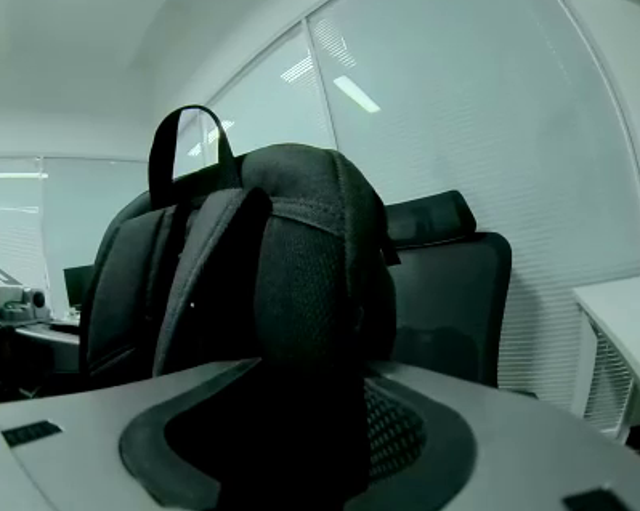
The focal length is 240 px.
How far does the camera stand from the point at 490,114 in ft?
2.414

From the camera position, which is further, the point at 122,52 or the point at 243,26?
the point at 122,52

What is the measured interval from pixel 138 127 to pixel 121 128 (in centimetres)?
21.7

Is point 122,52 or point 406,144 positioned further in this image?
point 122,52

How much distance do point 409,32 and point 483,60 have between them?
357 millimetres

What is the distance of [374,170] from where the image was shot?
3.395 feet

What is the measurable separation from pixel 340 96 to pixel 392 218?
27.43 inches

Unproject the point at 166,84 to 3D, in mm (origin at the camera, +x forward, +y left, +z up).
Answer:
(2058, 1749, 1963)

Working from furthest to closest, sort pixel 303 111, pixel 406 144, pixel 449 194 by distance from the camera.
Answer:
1. pixel 303 111
2. pixel 406 144
3. pixel 449 194

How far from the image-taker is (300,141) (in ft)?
4.042

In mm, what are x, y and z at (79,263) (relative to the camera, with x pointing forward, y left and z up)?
(1804, 2432, -137)

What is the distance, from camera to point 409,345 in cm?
78.8

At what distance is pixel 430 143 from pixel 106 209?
3001mm

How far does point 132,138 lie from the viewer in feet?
7.117

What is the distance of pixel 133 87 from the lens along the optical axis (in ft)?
6.831

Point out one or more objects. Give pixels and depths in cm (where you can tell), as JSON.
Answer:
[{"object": "chair", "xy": [464, 287], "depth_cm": 71.2}, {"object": "backpack", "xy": [246, 255]}]

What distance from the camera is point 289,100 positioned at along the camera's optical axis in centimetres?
123.1

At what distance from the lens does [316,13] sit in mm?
1024
